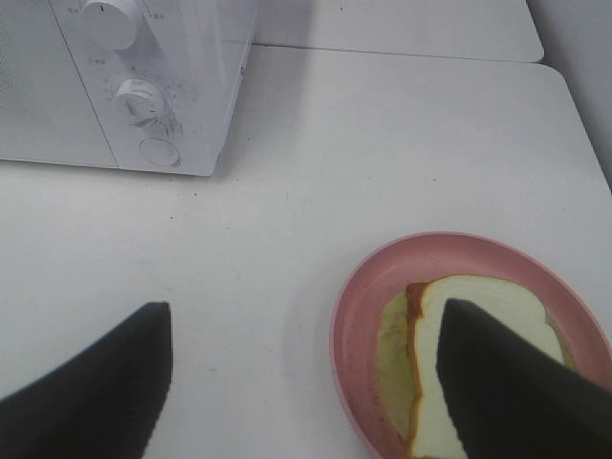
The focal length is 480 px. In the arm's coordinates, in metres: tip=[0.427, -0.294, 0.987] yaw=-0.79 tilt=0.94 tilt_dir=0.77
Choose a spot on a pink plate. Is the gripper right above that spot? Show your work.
Pink plate: pixel (356, 288)
Spot straight below the gripper: (287, 454)
Error right in the image ≈ 0.054 m
Error up in the image ≈ 0.118 m
Image right, in the arm's axes = (cos(yaw), sin(yaw)) = (cos(-0.79), sin(-0.79)) = (0.704, -0.710)
Image up, in the arm's axes = (-sin(yaw), cos(yaw)) = (0.710, 0.704)
Move = error right × image right + error up × image up = 0.054 × (0.704, -0.710) + 0.118 × (0.710, 0.704) = (0.122, 0.045) m
Goal = tip + move = (0.427, -0.294) + (0.122, 0.045) = (0.549, -0.249) m
Distance to move = √(0.122² + 0.045²) = 0.130 m
Lined up (within 0.02 m)? 0.130 ≥ 0.02, so no
